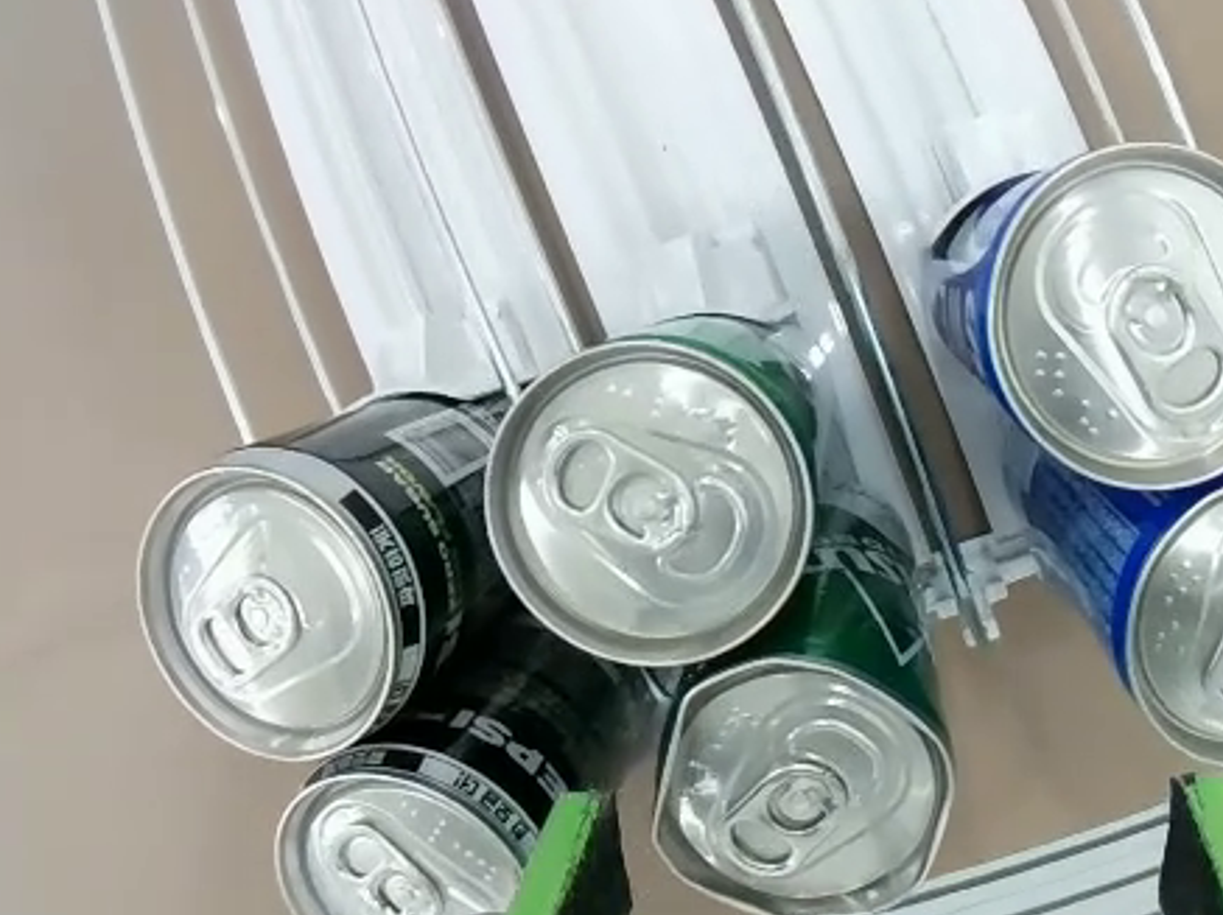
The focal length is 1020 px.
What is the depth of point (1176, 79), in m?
0.257
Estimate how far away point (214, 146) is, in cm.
29.1
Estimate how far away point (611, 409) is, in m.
0.151
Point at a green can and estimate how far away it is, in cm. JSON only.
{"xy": [804, 768], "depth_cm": 15.9}
